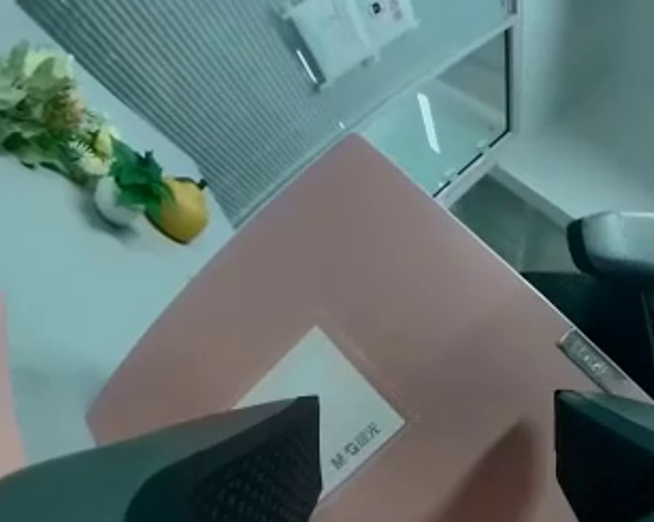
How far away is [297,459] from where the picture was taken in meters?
0.08

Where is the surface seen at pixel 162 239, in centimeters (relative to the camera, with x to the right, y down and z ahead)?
(-23.3, -2.7, 46.7)

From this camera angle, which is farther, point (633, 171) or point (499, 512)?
point (633, 171)

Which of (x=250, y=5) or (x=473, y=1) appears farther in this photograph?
(x=473, y=1)

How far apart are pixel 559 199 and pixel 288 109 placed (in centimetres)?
190.1

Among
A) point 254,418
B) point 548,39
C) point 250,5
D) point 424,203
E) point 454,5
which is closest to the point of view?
point 254,418

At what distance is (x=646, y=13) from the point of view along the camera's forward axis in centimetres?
95.5

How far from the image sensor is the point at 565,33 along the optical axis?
1.48m

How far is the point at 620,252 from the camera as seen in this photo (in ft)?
0.28

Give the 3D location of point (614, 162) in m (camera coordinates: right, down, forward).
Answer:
(2.103, -0.749, 1.694)

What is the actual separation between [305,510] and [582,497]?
74 mm

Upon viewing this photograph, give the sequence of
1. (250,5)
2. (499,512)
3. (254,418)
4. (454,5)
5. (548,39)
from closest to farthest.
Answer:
1. (254,418)
2. (499,512)
3. (250,5)
4. (454,5)
5. (548,39)

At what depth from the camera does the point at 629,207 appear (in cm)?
155.0

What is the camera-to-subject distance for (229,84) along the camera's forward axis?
1038 millimetres

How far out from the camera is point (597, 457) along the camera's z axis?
0.05 m

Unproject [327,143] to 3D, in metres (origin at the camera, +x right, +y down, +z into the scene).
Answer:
(-0.017, -0.512, 1.400)

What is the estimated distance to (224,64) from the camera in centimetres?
98.7

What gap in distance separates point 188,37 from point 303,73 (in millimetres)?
421

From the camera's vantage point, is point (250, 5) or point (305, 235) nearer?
point (305, 235)

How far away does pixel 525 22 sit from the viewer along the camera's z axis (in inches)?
51.47

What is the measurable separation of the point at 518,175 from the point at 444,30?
1.34m

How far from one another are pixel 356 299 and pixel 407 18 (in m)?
1.41
